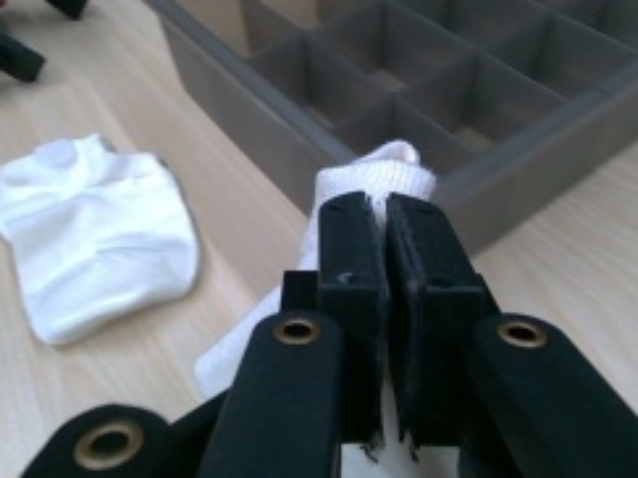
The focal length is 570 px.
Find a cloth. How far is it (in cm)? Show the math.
Pixel: (85, 203)
Edges: (16, 259), (181, 196)
Size in the image = √((181 − 16)² + (259 − 196)²) = 177 px
Physical size ≈ 8.3 cm
Distance = focal length × physical size / size in the image = 570 × 8.3 / 177 = 26.7 cm
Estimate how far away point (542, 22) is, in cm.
31.4
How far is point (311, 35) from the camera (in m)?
0.31
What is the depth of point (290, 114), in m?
0.22
